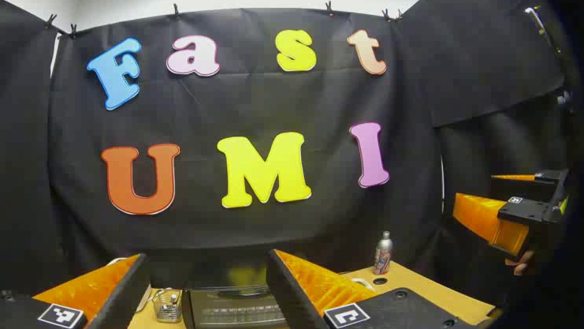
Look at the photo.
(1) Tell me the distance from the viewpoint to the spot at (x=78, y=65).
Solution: 0.728 meters
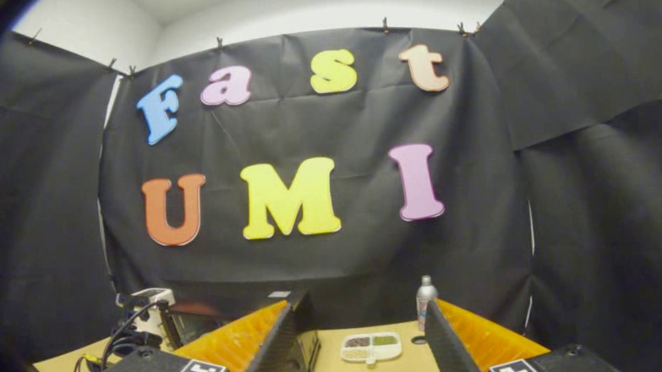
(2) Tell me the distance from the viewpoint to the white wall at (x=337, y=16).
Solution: 1.214 meters
